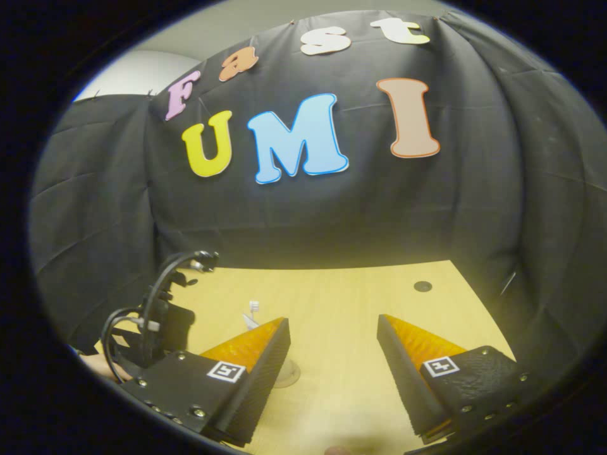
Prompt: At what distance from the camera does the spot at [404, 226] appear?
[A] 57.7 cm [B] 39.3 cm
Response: A

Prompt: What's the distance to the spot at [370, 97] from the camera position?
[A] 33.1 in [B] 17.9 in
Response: B

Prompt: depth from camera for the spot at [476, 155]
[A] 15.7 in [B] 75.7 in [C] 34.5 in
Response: A

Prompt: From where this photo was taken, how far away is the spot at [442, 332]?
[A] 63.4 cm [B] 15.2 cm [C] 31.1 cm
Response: C

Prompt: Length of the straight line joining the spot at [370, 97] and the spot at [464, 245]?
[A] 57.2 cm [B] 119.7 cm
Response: A

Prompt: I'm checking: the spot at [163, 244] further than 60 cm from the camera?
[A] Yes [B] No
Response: A

